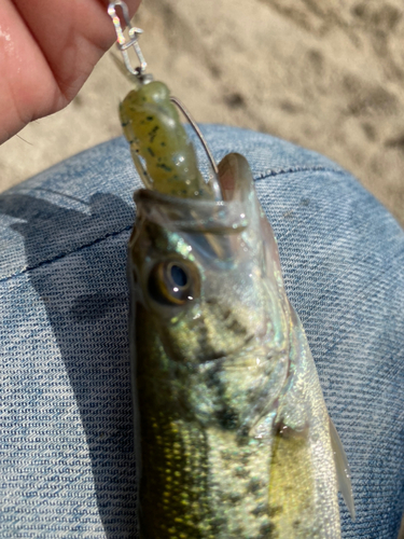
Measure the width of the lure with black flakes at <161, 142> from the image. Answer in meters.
0.013 m
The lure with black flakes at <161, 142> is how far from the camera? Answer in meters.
0.155 m
